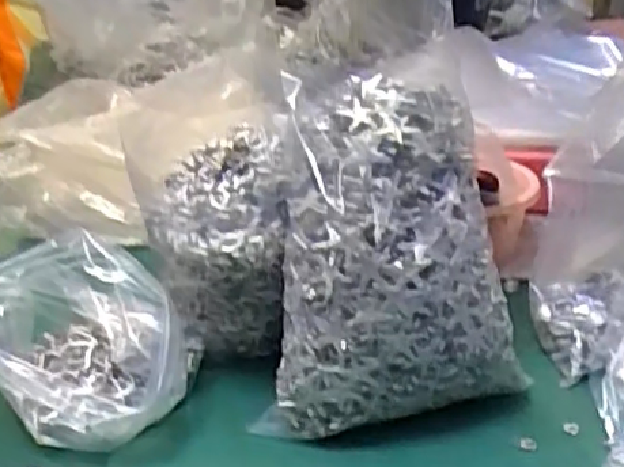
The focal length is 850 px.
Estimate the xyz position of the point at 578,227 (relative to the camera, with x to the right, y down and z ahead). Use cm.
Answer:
(24.3, -0.6, 77.0)

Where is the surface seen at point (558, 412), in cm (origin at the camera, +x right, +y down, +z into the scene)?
(17.3, 12.6, 59.4)

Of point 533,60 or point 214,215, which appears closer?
point 214,215

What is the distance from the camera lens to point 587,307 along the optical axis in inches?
25.51

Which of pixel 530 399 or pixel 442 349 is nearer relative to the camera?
pixel 442 349

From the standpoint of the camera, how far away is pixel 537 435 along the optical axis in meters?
0.577

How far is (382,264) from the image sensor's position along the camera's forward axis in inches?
19.98

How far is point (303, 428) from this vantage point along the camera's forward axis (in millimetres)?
565

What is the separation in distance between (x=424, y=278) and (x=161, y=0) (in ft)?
3.435

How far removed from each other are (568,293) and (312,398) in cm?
23.7

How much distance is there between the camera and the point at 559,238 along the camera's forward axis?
2.623 feet

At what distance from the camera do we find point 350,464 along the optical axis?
0.563 metres

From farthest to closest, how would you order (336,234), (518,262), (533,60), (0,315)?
(533,60)
(518,262)
(0,315)
(336,234)

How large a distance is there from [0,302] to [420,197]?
0.942ft

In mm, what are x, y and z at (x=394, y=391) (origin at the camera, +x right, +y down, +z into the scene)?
(53, 101, 541)

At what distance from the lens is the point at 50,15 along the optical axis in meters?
1.463

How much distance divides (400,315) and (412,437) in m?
0.116

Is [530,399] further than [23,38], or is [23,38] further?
[23,38]

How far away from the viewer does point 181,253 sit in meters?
0.573

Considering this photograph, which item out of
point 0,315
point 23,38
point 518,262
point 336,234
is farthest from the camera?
point 23,38

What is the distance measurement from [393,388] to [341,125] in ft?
0.560

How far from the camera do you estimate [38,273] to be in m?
0.611

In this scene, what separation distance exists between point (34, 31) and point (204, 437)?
1213 mm
